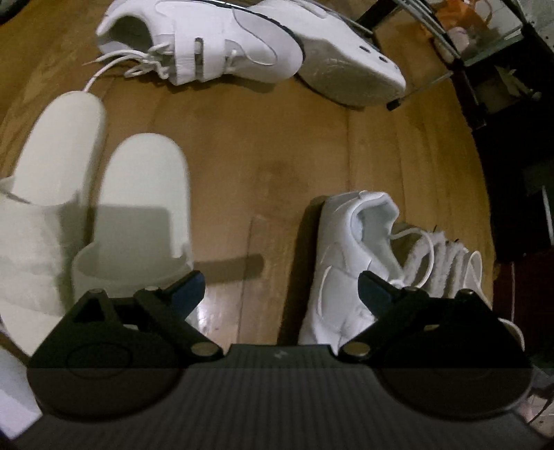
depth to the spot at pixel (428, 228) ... 460 millimeters.
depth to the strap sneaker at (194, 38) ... 203 millimeters.
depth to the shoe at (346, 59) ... 283 millimeters.
